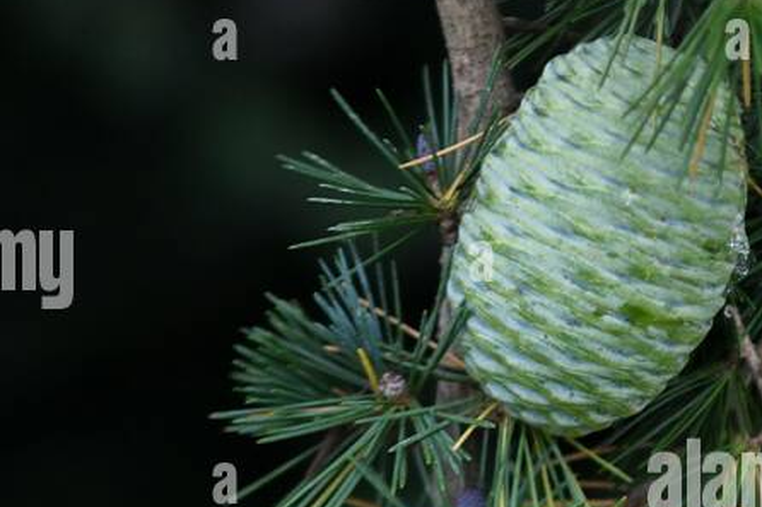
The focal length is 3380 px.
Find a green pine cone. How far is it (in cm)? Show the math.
Pixel: (597, 243)
Opposite edges: (549, 429), (650, 40)
Apparent size = √((650 − 549)² + (429 − 40)²) = 402 px
Actual size ≈ 8.1 cm
Distance = focal length × actual size ÷ apparent size = 3380 × 8.1 ÷ 402 = 68.1 cm
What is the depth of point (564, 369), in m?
0.693
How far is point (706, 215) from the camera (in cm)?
68.2
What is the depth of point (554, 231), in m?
0.682
